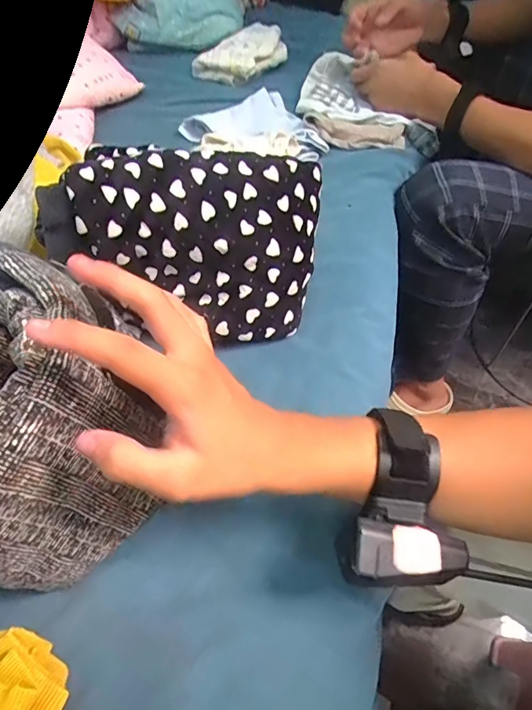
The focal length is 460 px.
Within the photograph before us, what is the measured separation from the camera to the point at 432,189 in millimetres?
532

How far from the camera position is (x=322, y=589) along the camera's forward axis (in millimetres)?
311

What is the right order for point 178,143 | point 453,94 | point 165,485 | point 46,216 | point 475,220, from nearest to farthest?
point 165,485
point 46,216
point 475,220
point 453,94
point 178,143

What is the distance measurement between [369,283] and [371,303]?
0.029 metres

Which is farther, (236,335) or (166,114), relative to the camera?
(166,114)

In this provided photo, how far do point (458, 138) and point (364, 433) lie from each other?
0.552 meters

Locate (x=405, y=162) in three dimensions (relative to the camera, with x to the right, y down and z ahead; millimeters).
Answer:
(187, -259, 621)

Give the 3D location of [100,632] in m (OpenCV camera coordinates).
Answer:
(-0.108, 0.181, 0.298)

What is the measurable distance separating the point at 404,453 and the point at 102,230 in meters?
0.268

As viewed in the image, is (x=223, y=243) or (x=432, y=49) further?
(x=432, y=49)

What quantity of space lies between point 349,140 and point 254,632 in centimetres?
59.7

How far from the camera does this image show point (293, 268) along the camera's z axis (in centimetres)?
39.7

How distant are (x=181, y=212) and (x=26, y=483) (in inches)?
8.74

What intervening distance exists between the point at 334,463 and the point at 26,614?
22.8 centimetres

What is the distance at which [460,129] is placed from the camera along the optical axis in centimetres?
62.7

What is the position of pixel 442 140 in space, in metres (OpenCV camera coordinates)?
(0.256, -0.310, 0.667)

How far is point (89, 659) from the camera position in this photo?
0.287m

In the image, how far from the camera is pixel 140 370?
0.218 meters

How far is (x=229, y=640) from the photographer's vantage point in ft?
0.995

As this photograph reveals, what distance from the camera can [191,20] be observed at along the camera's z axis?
81.9 cm

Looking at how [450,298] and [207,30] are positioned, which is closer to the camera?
[450,298]

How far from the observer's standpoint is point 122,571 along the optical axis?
1.056 feet

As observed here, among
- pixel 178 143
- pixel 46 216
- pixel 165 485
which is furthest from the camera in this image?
pixel 178 143
